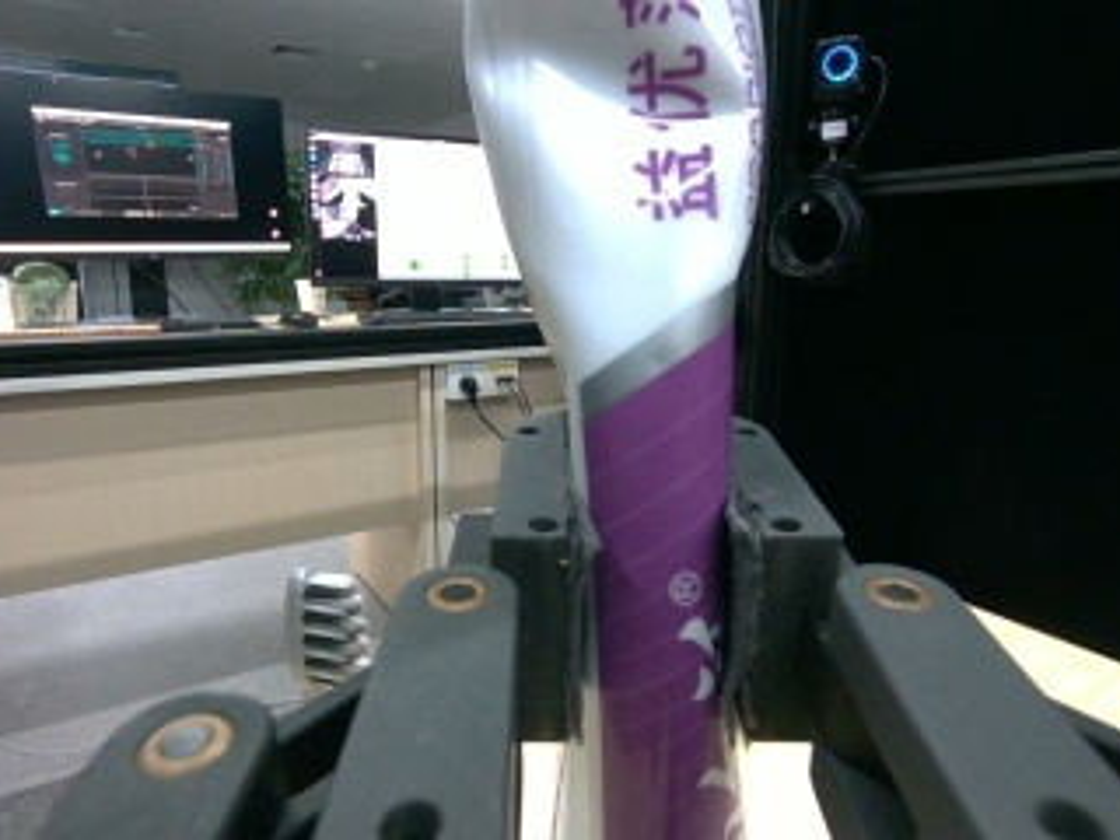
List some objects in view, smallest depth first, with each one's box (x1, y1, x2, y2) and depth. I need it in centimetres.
- coiled black cable: [766, 172, 872, 287], 124.3 cm
- white power outlet: [448, 360, 518, 402], 164.7 cm
- black computer monitor: [304, 130, 522, 301], 181.2 cm

